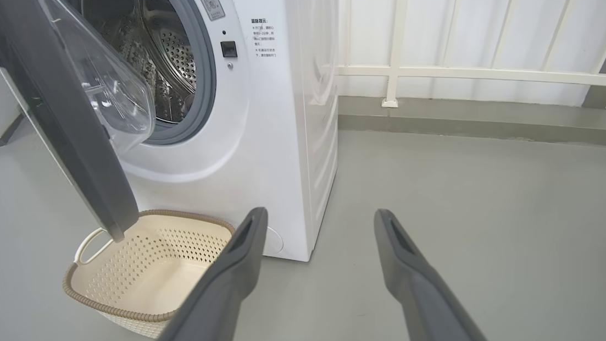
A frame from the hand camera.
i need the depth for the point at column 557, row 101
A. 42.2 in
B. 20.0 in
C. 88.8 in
A
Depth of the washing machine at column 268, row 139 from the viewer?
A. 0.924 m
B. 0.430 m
B
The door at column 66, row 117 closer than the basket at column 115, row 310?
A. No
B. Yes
B
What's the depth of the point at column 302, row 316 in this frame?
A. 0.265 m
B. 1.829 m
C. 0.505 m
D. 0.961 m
C
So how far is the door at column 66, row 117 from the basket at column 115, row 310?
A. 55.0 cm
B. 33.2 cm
B
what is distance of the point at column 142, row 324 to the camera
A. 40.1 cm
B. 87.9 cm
A
